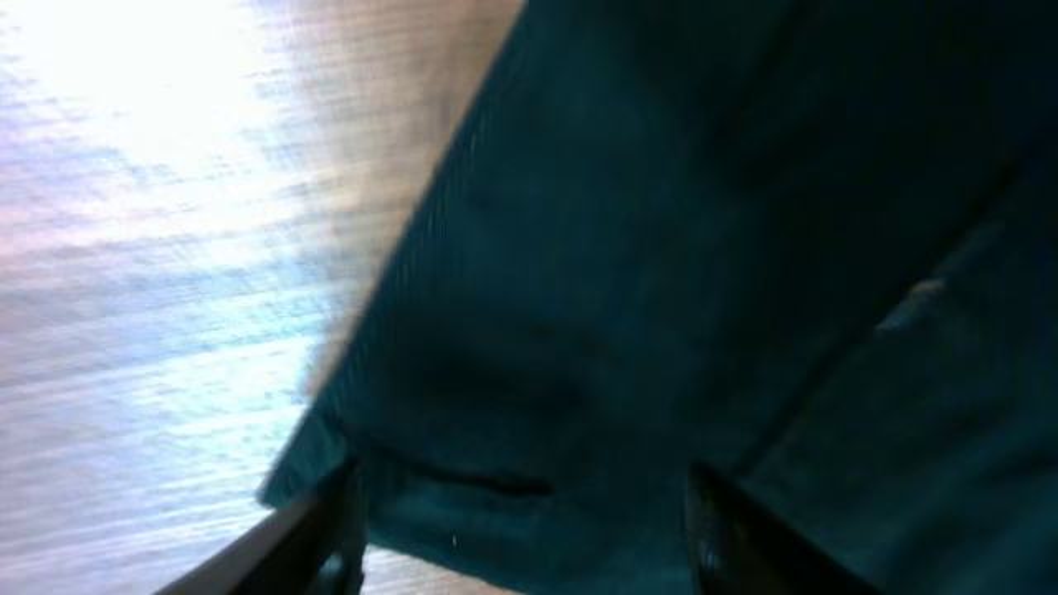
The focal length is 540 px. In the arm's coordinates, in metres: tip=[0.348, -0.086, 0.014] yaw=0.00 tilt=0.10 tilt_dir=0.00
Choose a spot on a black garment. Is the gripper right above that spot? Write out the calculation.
Black garment: pixel (733, 164)
Spot straight below the gripper: (514, 399)
Error right in the image ≈ 0.041 m
Error up in the image ≈ 0.051 m
Image right, in the arm's axes = (cos(yaw), sin(yaw)) = (cos(0.00), sin(0.00)) = (1.000, 0.000)
Image up, in the arm's axes = (-sin(yaw), cos(yaw)) = (0.000, 1.000)
Move = error right · image right + error up · image up = 0.041 · (1.000, 0.000) + 0.051 · (0.000, 1.000) = (0.041, 0.051) m
Goal = tip + move = (0.348, -0.086) + (0.041, 0.051) = (0.389, -0.035) m
Length of the move = √(0.041² + 0.051²) = 0.065 m
Lined up (within 0.02 m)? 0.065 ≥ 0.02, so no
